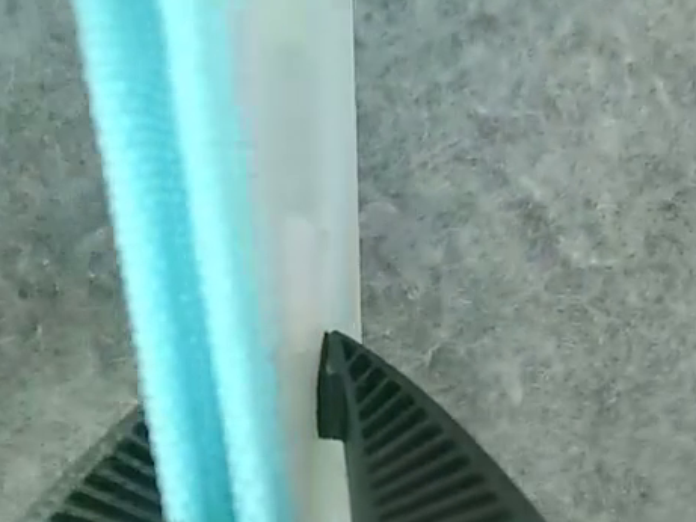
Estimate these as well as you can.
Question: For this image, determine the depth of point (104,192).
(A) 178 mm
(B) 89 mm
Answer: A

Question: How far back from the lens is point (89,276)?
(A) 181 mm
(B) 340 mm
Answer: A

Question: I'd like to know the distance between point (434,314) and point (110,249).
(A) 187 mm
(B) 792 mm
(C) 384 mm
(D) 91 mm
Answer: D

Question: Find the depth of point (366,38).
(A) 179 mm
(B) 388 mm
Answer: A

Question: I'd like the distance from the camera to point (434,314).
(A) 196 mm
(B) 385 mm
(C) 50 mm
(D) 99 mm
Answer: A

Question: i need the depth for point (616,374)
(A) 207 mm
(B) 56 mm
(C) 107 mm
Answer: A

